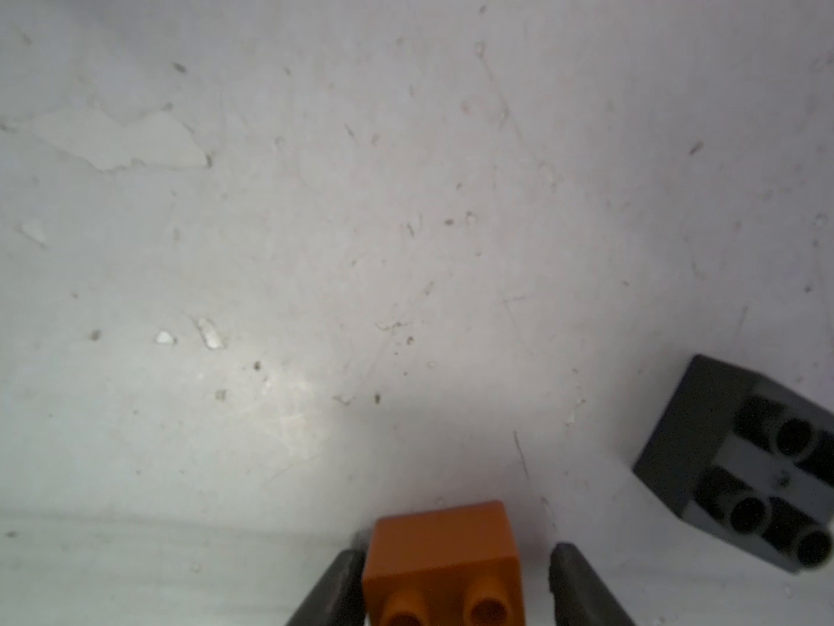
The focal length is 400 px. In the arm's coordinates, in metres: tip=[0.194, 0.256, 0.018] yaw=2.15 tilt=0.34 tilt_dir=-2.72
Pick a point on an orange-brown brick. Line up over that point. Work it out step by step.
Orange-brown brick: at (447, 608)
Spot straight below the gripper: (457, 568)
Error right in the image ≈ -0.003 m
Error up in the image ≈ 0.003 m
Image right, in the arm's axes = (cos(yaw), sin(yaw)) = (cos(2.15), sin(2.15)) = (-0.547, 0.837)
Image up, in the arm's axes = (-sin(yaw), cos(yaw)) = (-0.837, -0.547)
Move = error right · image right + error up · image up = -0.003 · (-0.547, 0.837) + 0.003 · (-0.837, -0.547) = (-0.001, -0.004) m
Goal = tip + move = (0.194, 0.256) + (-0.001, -0.004) = (0.193, 0.252) m
Distance to move = √((-0.001)² + (-0.004)²) = 0.004 m
Lined up before the move (within 0.02 m)? 0.004 < 0.02, so yes
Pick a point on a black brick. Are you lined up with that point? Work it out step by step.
Black brick: at (751, 462)
Spot straight below the gripper: (457, 568)
Error right in the image ≈ 0.057 m
Error up in the image ≈ 0.031 m
Image right, in the arm's axes = (cos(yaw), sin(yaw)) = (cos(2.15), sin(2.15)) = (-0.547, 0.837)
Image up, in the arm's axes = (-sin(yaw), cos(yaw)) = (-0.837, -0.547)
Move = error right · image right + error up · image up = 0.057 · (-0.547, 0.837) + 0.031 · (-0.837, -0.547) = (-0.057, 0.031) m
Goal = tip + move = (0.194, 0.256) + (-0.057, 0.031) = (0.137, 0.287) m
Distance to move = √((-0.057)² + 0.031²) = 0.065 m
Lined up (within 0.02 m)? 0.065 ≥ 0.02, so no
